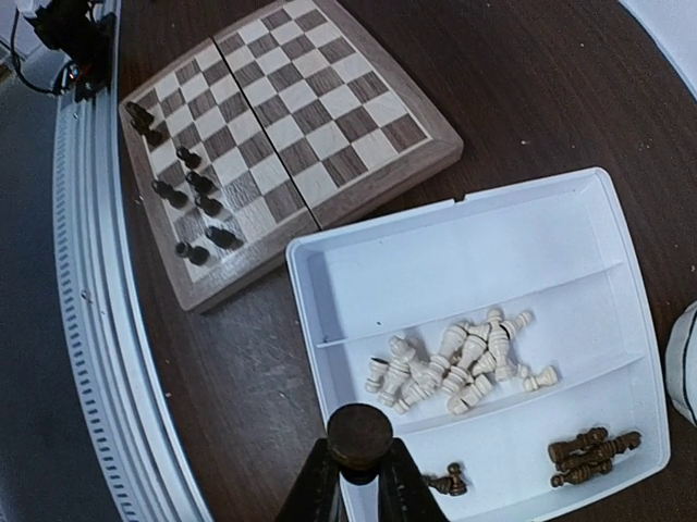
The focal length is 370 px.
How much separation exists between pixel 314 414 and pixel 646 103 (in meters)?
0.481

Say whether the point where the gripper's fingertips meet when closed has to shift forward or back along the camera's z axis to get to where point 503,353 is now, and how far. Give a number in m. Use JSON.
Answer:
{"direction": "forward", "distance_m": 0.167}

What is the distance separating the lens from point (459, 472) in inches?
10.10

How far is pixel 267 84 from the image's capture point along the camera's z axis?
33.4cm

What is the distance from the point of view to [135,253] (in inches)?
13.60

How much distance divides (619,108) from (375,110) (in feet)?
0.892

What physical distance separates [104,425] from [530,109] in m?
0.558

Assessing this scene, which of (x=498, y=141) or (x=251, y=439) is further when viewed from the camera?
(x=498, y=141)

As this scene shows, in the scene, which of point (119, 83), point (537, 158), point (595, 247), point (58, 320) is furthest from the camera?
point (119, 83)

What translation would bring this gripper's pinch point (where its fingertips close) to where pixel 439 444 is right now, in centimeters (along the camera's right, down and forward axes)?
(6.8, 9.7, 17.7)

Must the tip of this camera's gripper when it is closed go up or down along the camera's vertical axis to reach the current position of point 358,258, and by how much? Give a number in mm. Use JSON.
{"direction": "up", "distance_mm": 54}

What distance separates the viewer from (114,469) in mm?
299

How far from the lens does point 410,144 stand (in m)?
0.302

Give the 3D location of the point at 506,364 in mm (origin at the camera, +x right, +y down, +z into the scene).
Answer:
(115, 81, 255)

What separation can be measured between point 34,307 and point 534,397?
564 millimetres

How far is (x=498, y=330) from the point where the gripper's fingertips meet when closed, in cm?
20.5

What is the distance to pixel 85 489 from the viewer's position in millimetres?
296

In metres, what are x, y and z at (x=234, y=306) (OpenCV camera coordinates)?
(-0.107, 0.043, 0.319)

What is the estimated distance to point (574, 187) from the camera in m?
0.285

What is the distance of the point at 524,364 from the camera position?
0.272 metres

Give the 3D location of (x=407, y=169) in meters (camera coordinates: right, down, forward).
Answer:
(0.044, -0.074, 0.297)

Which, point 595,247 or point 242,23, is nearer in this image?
point 595,247

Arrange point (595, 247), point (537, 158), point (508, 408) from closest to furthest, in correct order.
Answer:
point (508, 408) < point (595, 247) < point (537, 158)

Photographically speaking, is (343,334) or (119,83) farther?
(119,83)

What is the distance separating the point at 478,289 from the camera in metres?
0.291

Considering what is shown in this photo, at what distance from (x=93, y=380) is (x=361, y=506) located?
30.8cm

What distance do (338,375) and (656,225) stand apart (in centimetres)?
33.8
